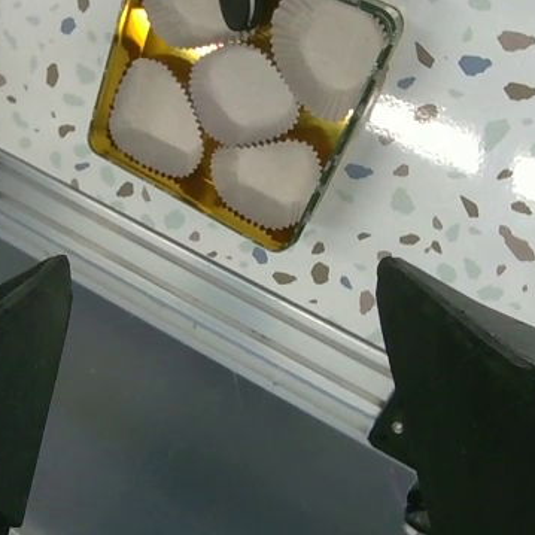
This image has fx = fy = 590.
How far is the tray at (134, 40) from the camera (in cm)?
40.7
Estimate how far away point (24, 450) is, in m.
0.113
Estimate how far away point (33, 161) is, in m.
0.532
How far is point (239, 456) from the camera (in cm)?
54.3
